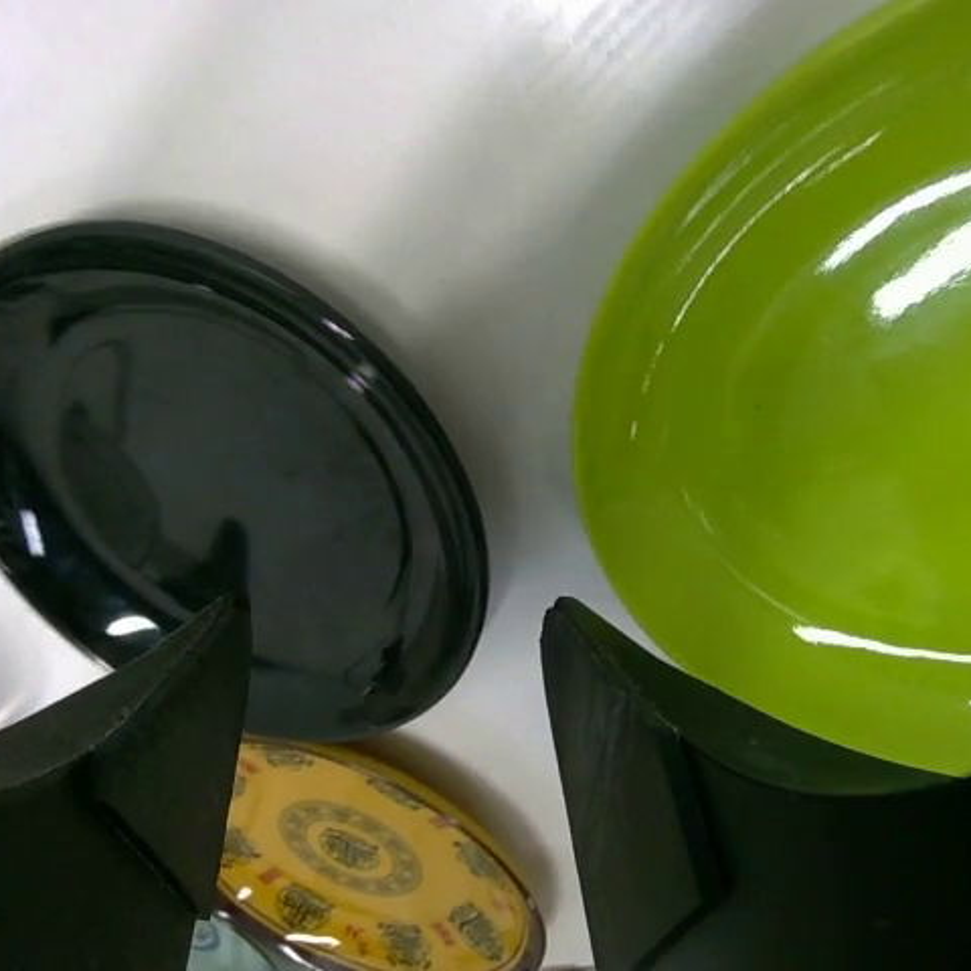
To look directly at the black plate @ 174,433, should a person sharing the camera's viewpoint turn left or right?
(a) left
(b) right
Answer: (a)
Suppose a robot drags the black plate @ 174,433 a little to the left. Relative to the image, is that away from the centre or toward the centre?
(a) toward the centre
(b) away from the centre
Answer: (b)
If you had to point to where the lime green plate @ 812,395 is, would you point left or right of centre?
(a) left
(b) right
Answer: (b)
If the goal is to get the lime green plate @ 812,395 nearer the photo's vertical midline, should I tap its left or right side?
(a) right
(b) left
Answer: (a)
